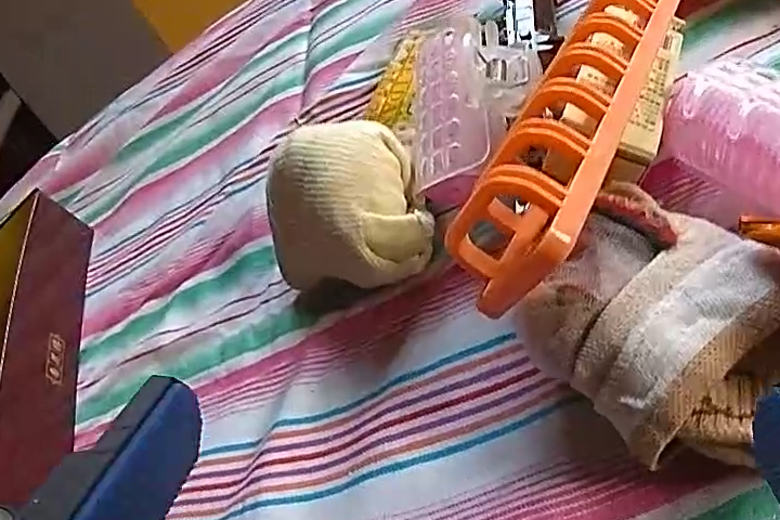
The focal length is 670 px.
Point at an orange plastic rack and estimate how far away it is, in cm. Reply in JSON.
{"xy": [566, 141], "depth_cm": 16.7}
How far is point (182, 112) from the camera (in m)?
0.449
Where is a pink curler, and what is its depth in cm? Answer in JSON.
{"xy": [761, 130], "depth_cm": 17.2}
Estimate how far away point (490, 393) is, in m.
0.202
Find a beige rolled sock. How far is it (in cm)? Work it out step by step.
Position in the image: (349, 206)
Endpoints: (315, 123), (372, 289)
Size in pixels = sqrt((372 - 315)^2 + (289 - 123)^2) = 176 px
Actual size: about 6.4 cm
Distance = focal length * actual size / size in pixels = 670 * 6.4 / 176 = 24.4 cm
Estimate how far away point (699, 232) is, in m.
0.169
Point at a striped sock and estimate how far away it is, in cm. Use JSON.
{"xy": [674, 336], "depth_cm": 14.5}
